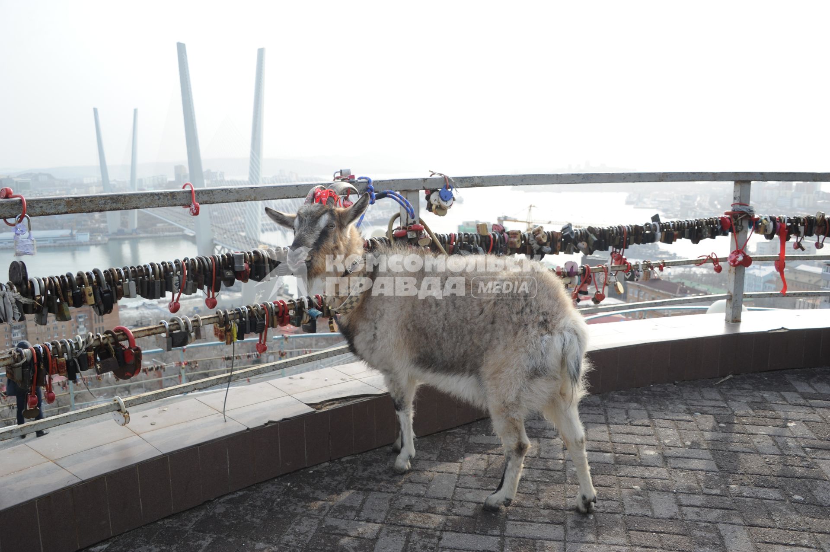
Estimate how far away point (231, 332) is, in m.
3.572
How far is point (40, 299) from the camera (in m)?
2.957
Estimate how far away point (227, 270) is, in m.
3.561
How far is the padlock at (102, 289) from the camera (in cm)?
313.5
